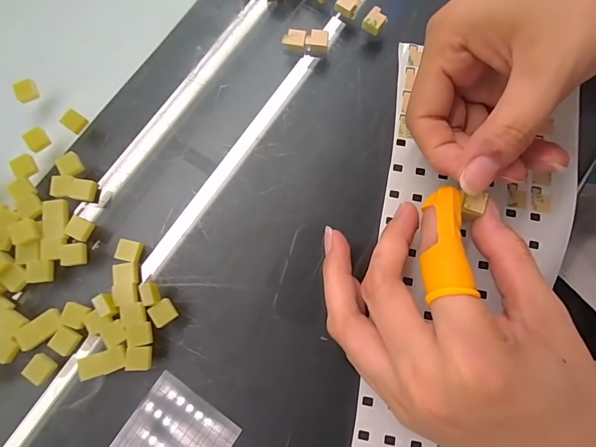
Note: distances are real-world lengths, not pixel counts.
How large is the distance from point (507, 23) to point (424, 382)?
0.14 meters

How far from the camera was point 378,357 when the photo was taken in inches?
5.89

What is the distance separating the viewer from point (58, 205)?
0.19m

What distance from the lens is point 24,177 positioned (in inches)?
7.60

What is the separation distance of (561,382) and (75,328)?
0.665 feet

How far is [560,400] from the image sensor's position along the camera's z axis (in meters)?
0.12

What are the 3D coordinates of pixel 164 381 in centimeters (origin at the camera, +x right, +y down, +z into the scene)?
(-78.2, 92.9, 216.7)

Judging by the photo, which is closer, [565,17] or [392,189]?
[565,17]

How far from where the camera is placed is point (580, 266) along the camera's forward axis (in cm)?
31.5

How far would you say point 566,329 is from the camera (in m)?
0.14

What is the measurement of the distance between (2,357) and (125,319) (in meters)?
0.06

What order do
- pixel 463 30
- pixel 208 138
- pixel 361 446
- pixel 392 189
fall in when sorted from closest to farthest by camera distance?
pixel 463 30 < pixel 361 446 < pixel 392 189 < pixel 208 138

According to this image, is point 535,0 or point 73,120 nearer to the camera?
point 535,0

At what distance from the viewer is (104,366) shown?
0.562 ft

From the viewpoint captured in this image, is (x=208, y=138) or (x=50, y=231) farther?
(x=208, y=138)

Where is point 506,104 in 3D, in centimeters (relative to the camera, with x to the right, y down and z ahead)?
(8.0, -4.6, 14.2)

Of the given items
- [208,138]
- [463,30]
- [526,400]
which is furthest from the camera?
[208,138]

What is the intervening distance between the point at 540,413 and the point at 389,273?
66 mm

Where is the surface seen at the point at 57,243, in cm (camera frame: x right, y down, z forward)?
(-12.1, 1.0, 18.5)

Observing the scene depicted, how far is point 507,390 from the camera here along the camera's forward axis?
11.9 cm

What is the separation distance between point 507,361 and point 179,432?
8.208 feet

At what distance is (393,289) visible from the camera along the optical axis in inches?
5.87
